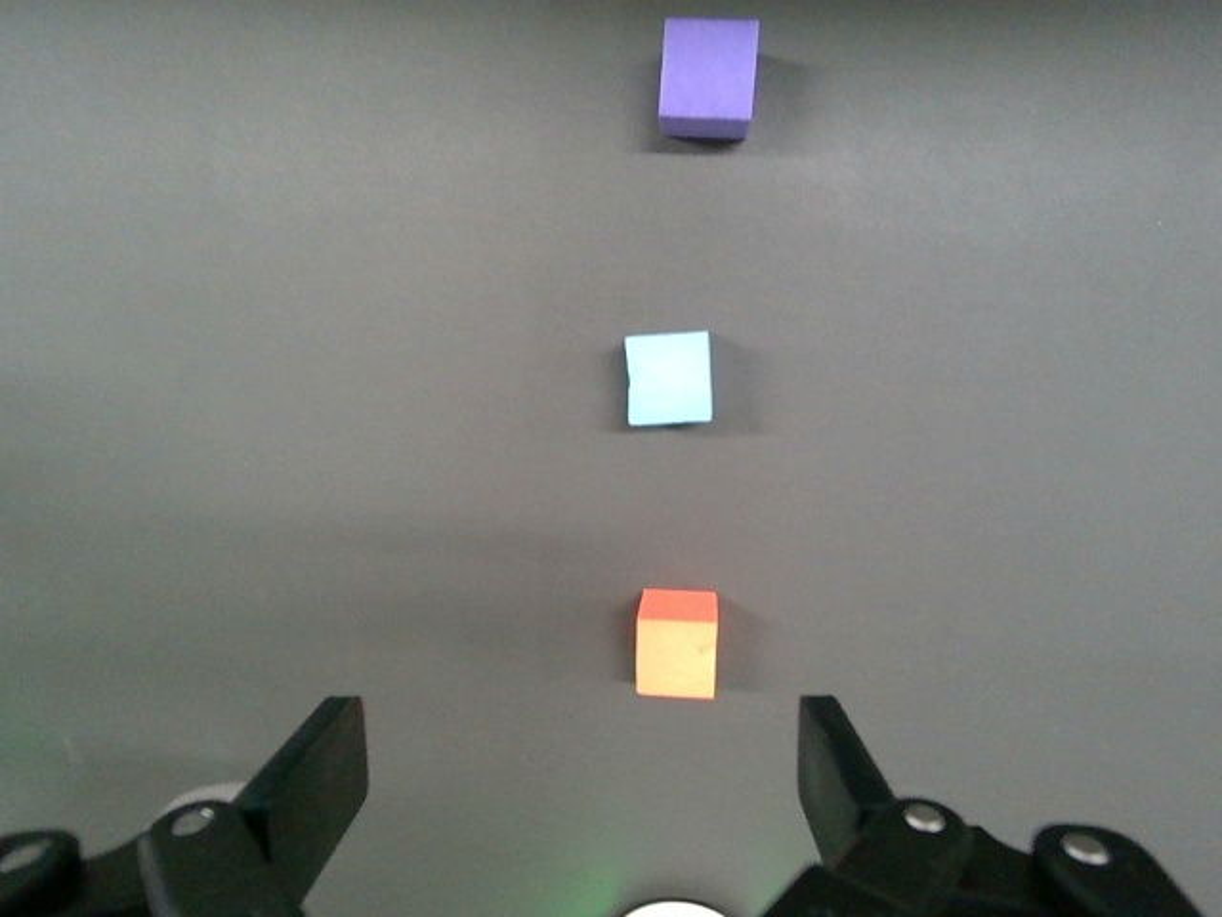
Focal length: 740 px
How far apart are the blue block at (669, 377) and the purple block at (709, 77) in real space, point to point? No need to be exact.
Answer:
approximately 20 cm
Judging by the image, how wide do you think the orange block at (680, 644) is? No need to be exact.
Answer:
approximately 6 cm
